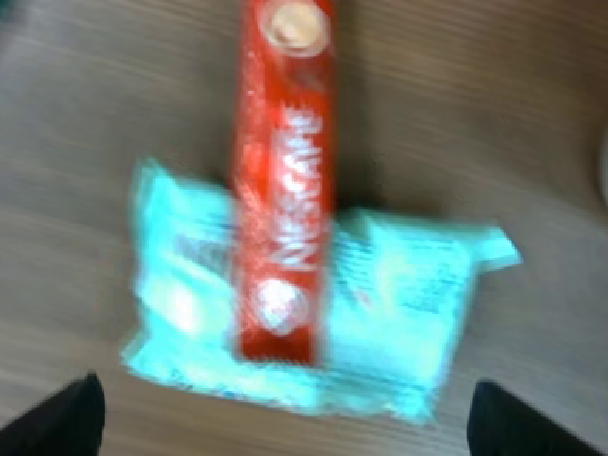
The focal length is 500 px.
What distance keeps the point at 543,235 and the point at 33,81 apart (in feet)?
0.647

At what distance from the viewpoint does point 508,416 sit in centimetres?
8.0

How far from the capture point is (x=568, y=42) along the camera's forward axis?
17.6 centimetres

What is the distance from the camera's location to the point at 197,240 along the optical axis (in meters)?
0.165

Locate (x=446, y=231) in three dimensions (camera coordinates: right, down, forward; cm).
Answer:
(5.1, 0.1, 18.1)

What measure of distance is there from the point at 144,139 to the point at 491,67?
126mm

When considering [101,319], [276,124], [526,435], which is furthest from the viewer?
[101,319]

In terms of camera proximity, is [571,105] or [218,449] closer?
[571,105]

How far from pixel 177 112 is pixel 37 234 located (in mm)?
73

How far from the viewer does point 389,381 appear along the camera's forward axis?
0.181 meters

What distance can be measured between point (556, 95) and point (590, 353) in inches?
4.16

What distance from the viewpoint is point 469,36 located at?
174 mm

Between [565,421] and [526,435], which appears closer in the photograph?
[526,435]

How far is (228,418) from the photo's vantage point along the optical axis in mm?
213

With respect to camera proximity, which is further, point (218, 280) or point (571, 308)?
point (571, 308)

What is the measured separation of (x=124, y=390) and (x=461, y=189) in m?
0.158

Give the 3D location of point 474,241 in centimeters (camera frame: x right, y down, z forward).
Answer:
(6.1, 0.5, 18.2)

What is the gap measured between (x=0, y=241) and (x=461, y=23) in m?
0.189

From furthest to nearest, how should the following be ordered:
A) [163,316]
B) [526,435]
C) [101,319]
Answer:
[101,319] → [163,316] → [526,435]

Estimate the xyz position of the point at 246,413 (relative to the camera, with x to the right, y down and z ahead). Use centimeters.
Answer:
(-2.4, 7.8, 21.2)

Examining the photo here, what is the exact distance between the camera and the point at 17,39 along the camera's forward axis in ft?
0.559

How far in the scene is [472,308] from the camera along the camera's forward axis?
202 millimetres

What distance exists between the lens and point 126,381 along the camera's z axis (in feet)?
0.679
